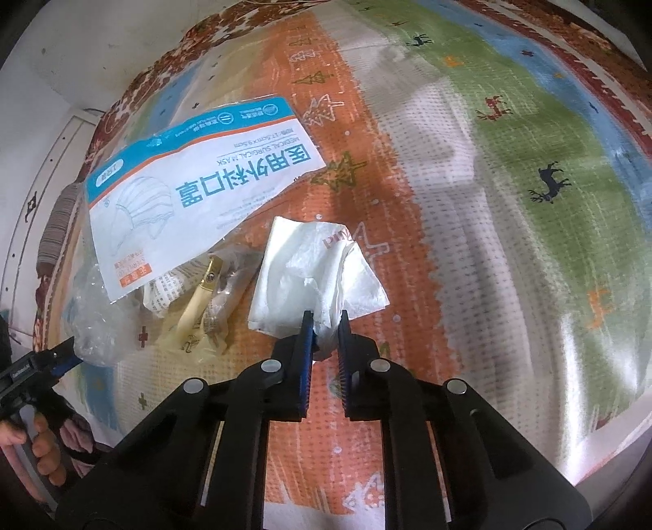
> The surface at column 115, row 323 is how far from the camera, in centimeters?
Estimated at 20.3 cm.
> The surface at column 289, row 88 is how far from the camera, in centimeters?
Estimated at 22.0 cm.
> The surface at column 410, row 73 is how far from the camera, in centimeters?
Estimated at 17.7 cm.
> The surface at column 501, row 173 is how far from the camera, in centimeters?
Estimated at 12.3 cm.
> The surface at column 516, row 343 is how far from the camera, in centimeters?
Estimated at 9.1 cm.
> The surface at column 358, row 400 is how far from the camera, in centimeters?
Estimated at 6.6 cm.
